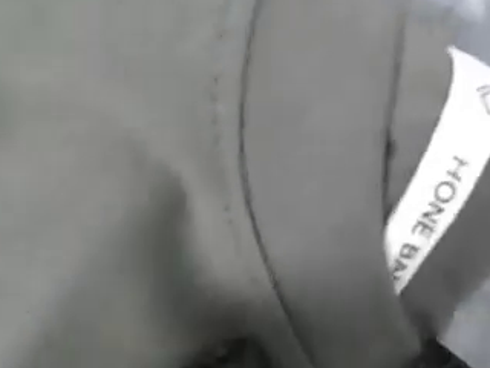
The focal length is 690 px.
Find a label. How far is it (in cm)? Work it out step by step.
Location: (441, 175)
Opposite edges: (406, 285), (484, 64)
Span in the image = sqrt((484 - 406)^2 + (285 - 64)^2) = 234 px
True span ≈ 4.1 cm
Distance from the camera = focal length * true span / span in the image = 690 * 4.1 / 234 = 12.1 cm
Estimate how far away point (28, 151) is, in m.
0.115
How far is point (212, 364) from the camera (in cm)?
11.6
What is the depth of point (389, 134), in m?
0.119
